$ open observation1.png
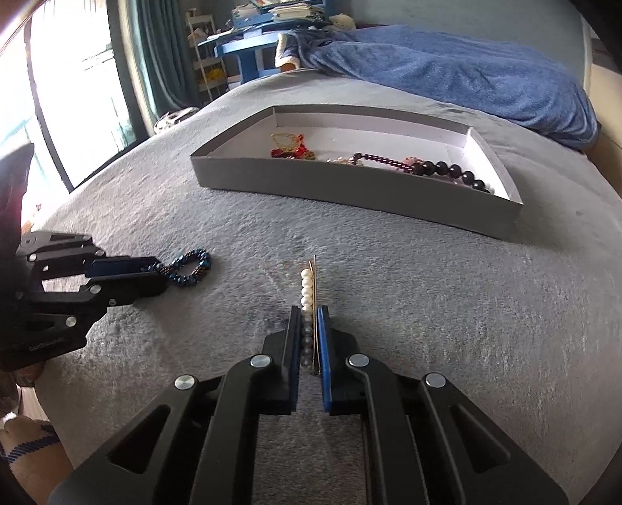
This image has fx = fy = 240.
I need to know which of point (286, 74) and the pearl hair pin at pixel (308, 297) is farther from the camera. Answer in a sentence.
Point (286, 74), it's more distant.

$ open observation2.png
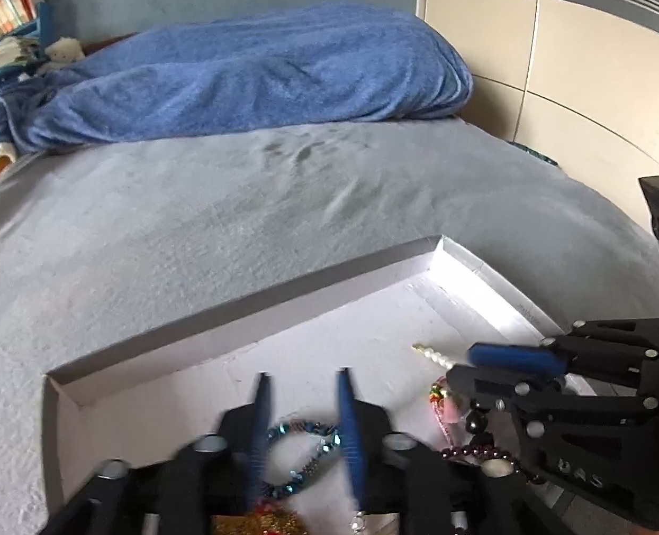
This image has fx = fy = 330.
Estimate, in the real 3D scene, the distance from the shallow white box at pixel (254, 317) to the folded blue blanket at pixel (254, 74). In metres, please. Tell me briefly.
Estimated: 0.717 meters.

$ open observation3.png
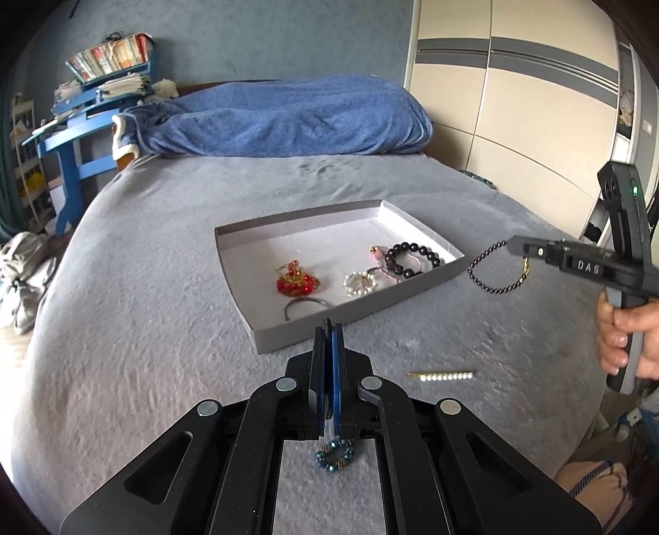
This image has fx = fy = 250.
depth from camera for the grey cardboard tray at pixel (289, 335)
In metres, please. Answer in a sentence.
Its depth is about 0.213 meters.

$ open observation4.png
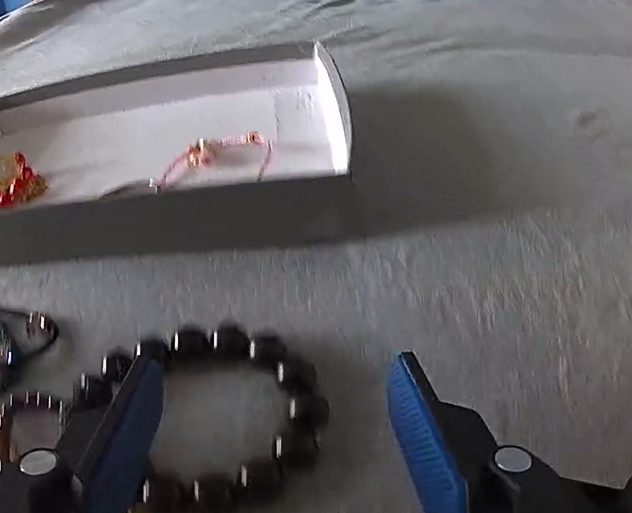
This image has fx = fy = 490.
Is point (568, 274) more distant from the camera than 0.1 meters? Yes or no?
yes

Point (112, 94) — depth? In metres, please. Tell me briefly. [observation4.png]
0.354 meters.

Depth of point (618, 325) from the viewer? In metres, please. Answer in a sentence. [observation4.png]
That's 0.177 meters.

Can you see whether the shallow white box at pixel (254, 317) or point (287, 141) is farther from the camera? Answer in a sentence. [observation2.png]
That would be point (287, 141).

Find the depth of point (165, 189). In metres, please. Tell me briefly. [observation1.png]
Estimated at 0.240 meters.

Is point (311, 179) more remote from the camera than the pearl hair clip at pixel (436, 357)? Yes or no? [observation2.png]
yes

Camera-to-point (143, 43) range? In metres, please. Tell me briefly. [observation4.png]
Somewhere near 0.530 meters.

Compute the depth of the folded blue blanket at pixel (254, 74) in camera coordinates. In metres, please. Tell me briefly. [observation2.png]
Maybe 0.680 meters.

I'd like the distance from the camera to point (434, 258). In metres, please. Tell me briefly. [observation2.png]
Close to 0.255 meters.

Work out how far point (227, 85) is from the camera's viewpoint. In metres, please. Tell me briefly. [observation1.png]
About 1.705 meters from the camera.

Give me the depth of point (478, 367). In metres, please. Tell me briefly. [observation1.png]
About 0.092 meters.

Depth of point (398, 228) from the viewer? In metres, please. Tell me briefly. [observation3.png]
Somewhere near 0.418 meters.

